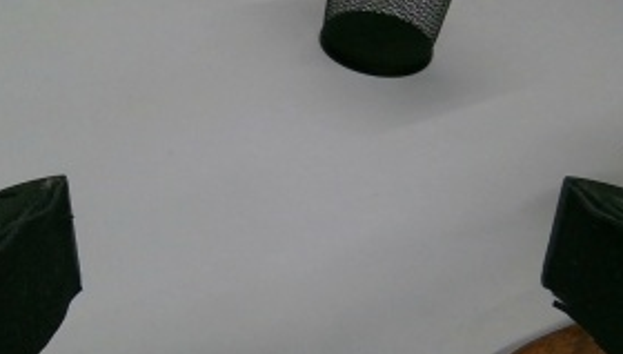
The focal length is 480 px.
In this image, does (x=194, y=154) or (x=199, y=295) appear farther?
(x=194, y=154)

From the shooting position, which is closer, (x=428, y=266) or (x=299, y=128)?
(x=428, y=266)

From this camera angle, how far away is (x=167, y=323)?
7.48 inches

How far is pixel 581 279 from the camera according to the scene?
84 millimetres

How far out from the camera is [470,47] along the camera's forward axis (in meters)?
0.382

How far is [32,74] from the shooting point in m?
0.292

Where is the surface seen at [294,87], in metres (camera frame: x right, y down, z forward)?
(-0.011, -0.058, 0.316)

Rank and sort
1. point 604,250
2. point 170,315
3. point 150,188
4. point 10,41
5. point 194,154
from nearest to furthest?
point 604,250
point 170,315
point 150,188
point 194,154
point 10,41

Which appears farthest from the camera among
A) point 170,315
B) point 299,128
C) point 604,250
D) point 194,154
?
point 299,128

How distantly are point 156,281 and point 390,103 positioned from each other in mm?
188

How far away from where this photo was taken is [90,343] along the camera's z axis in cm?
17.9

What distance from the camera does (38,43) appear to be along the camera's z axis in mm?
317

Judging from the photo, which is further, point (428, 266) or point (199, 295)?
point (428, 266)

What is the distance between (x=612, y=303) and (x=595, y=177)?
0.799ft

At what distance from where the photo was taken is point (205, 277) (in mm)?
207

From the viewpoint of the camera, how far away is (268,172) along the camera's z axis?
0.258 metres

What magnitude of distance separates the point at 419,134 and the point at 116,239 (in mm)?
184

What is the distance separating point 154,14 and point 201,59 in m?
0.071

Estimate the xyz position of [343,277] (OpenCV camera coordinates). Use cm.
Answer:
(1.4, 4.5, 21.8)

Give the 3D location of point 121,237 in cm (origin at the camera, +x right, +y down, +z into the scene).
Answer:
(-8.8, 2.8, 21.6)

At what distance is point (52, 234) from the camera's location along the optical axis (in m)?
0.079

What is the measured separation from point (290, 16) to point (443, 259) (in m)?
0.237

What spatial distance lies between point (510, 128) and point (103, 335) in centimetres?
26.3
